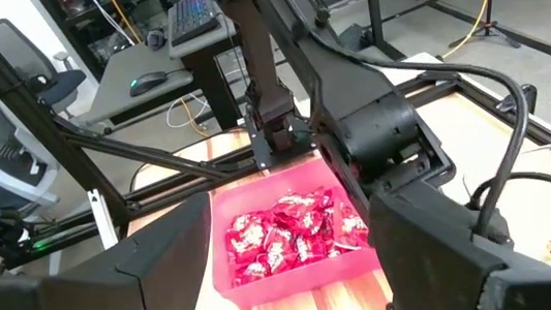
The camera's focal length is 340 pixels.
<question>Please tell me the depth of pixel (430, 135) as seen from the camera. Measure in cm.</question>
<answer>Roughly 25.6 cm from the viewpoint.</answer>
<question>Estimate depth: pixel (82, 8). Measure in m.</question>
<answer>It's about 3.185 m away.</answer>
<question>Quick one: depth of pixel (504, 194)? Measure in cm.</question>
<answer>Depth: 48.8 cm.</answer>
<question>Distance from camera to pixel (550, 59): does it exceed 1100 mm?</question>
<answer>Yes</answer>
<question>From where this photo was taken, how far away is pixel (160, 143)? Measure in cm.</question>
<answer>It's roughly 256.3 cm from the lens.</answer>
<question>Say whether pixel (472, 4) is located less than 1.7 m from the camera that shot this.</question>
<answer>No</answer>
